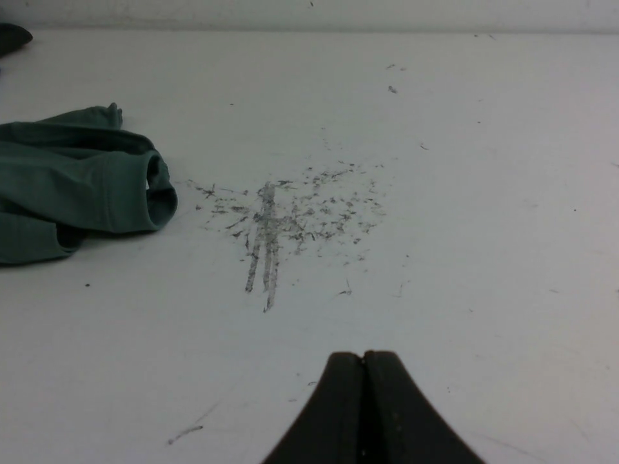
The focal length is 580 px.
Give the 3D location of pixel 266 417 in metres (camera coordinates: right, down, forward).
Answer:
(-0.020, 0.088, 0.278)

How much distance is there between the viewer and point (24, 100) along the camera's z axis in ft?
2.09

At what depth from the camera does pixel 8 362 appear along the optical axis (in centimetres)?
32.2

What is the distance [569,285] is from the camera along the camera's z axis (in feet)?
1.10

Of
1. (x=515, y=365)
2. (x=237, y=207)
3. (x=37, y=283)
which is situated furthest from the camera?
(x=237, y=207)

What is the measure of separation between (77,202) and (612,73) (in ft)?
1.76

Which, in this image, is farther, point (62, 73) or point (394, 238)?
point (62, 73)

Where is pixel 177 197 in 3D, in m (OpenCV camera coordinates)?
(-0.096, -0.025, 0.433)

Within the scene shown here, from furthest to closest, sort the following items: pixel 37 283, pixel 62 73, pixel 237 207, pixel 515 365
1. pixel 62 73
2. pixel 237 207
3. pixel 37 283
4. pixel 515 365

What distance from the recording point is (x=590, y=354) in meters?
0.29

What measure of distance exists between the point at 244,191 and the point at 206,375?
0.605 ft

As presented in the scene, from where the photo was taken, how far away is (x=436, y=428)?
0.08 metres

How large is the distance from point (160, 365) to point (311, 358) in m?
0.08

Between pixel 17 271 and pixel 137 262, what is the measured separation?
0.07m

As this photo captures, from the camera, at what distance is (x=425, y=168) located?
1.525 ft

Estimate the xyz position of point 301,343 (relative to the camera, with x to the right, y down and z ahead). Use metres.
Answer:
(-0.004, 0.060, 0.316)

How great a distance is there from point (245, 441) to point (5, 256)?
0.21 metres

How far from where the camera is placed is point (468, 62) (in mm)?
656

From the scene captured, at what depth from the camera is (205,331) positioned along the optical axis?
0.33 meters

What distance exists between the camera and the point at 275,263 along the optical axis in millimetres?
375

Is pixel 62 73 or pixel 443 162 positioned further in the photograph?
pixel 62 73

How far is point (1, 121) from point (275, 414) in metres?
0.47
